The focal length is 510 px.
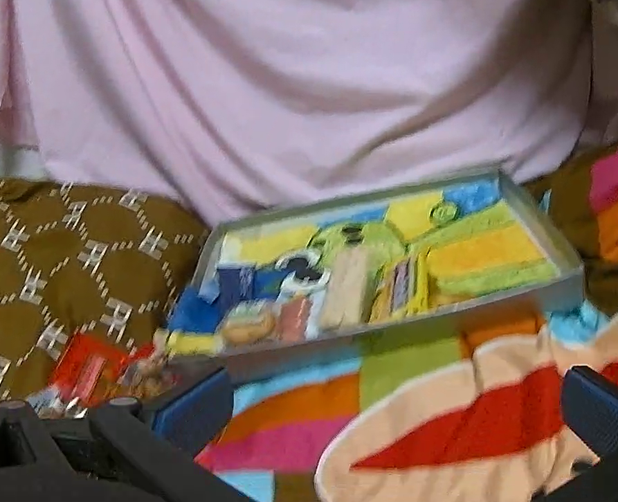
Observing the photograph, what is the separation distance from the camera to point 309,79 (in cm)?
58.2

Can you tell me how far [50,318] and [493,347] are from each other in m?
0.40

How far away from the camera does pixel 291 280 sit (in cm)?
52.9

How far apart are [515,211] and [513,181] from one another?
0.03 m

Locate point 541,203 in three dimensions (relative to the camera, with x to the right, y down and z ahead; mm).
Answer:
(242, -50, 497)

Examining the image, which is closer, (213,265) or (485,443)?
(485,443)

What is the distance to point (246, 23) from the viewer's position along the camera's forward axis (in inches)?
22.92

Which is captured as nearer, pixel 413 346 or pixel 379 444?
pixel 379 444

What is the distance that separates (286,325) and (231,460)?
128 millimetres

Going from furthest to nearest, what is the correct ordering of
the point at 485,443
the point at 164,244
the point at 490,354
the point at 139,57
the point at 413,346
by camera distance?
the point at 139,57 > the point at 164,244 > the point at 413,346 > the point at 490,354 > the point at 485,443

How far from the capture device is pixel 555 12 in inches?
21.53

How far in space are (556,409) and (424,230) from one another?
0.28 metres

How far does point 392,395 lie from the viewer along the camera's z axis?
0.36 m

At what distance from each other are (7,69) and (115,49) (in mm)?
219

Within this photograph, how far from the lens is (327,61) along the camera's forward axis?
0.58 metres

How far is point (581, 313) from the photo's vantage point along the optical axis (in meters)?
0.38

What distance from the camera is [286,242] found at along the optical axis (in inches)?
23.44

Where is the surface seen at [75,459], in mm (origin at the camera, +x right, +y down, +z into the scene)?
(-44, 37, 82)

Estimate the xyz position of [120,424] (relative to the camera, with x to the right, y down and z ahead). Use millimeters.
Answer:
(-34, 30, 84)

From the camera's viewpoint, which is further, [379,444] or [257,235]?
[257,235]

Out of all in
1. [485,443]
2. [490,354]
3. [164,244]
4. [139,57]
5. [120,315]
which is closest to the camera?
[485,443]

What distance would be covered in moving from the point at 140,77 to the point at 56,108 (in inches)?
5.36

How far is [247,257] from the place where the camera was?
588 mm
